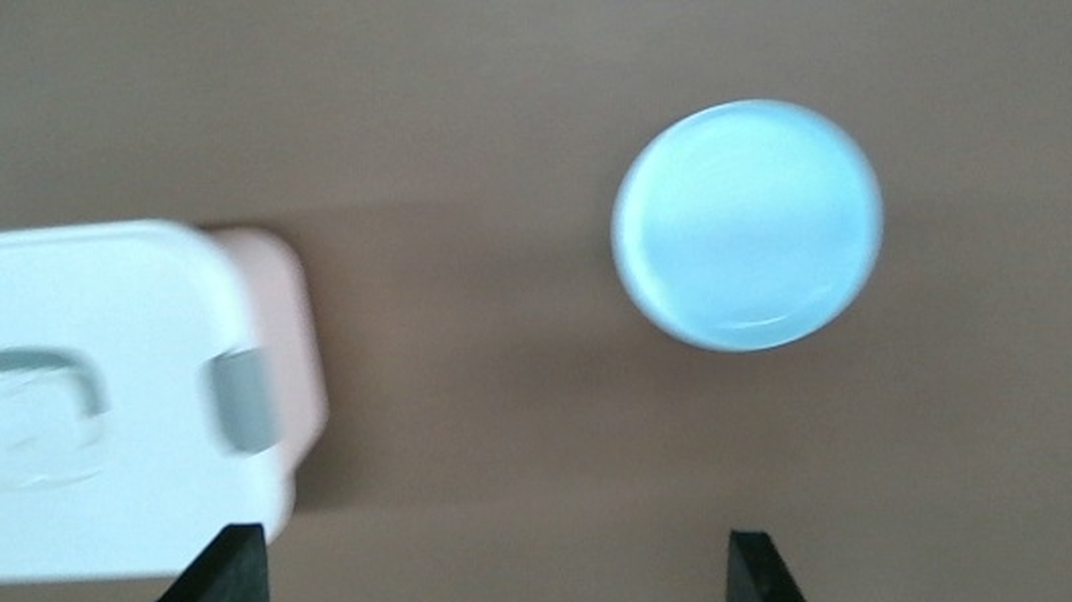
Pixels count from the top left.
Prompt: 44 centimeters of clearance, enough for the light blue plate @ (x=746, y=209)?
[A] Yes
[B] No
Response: [A] Yes

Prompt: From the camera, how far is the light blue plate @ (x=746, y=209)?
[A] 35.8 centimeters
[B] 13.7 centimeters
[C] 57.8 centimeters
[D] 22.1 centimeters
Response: [C] 57.8 centimeters

